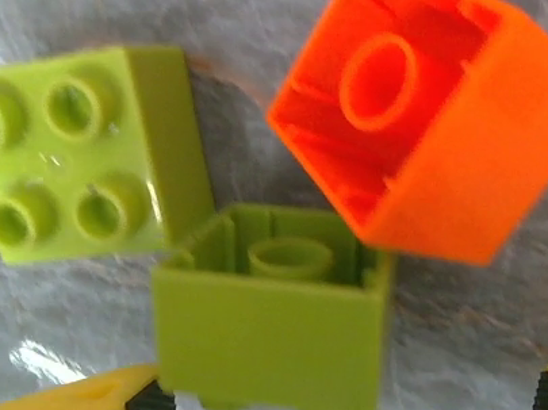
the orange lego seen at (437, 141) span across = 1.6 inches
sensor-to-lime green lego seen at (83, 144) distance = 3.2 inches
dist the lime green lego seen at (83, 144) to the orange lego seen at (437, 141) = 2.1 inches
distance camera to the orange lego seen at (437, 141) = 2.4 inches
